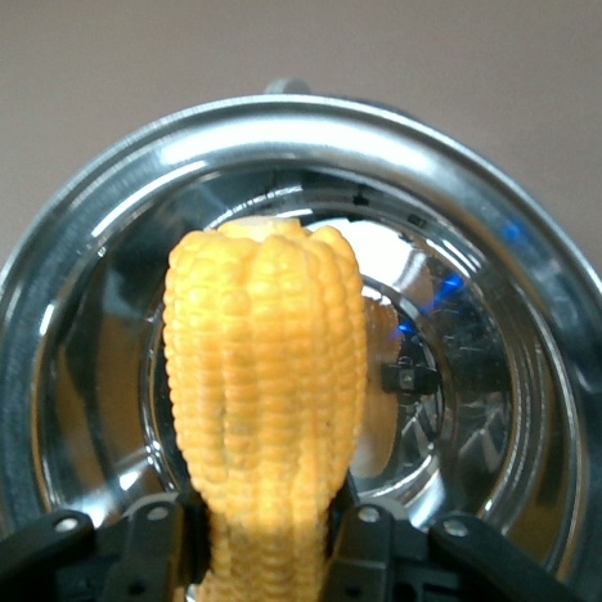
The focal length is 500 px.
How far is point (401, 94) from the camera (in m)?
0.28
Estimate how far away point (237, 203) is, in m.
0.21
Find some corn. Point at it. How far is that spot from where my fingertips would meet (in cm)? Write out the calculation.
Where the fingertips would meet: pixel (279, 476), depth ≈ 16.4 cm
Corn: pixel (264, 319), depth ≈ 10.5 cm
Forward = object depth - fingertip depth = 10.5 - 16.4 = -5.9 cm
Right of the fingertips ≈ 0.1 cm
Down from the fingertips ≈ -5.5 cm
Total distance = sqrt(forward^2 + right^2 + down^2) = sqrt((-5.9)^2 + 0.1^2 + (-5.5)^2) = 8.1 cm
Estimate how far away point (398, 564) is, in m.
0.10
